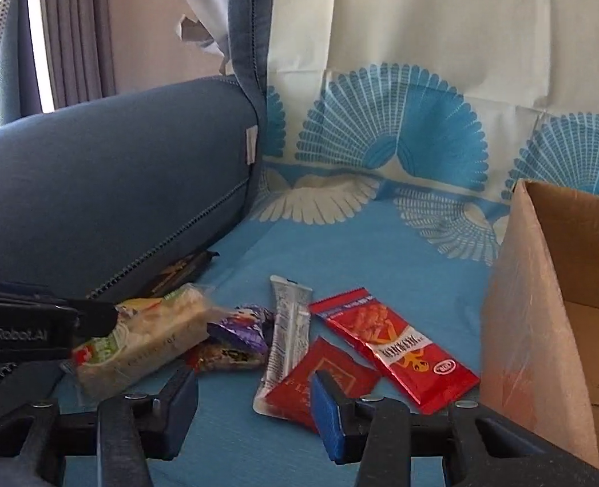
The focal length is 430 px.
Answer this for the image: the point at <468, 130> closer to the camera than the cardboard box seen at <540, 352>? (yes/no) No
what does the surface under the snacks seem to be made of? it looks like blue fabric.
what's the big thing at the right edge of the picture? an open cardboard box
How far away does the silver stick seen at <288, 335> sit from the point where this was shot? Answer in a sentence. The camera sees the silver stick seen at <288, 335> at a depth of 0.32 m.
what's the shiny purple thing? a small snack or candy wrapper
